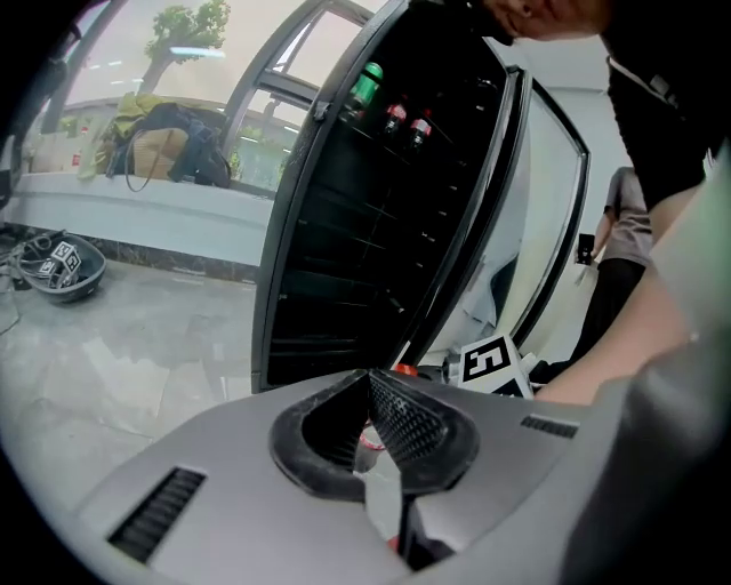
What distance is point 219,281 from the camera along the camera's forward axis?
66.4 cm

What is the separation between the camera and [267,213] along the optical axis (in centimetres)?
64.1

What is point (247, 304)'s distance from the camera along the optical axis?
688mm

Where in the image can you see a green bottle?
(367, 83)

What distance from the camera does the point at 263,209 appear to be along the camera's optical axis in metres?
0.63

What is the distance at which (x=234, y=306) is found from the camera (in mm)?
652

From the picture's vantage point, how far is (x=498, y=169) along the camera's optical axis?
28.9cm

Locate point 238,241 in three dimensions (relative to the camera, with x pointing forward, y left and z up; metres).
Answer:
(0.638, 0.561, 0.215)

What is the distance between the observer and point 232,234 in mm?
614

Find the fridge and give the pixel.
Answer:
(367, 227)

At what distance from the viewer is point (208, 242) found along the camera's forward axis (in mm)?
575

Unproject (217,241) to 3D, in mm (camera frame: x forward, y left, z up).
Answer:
(595, 644, 212)
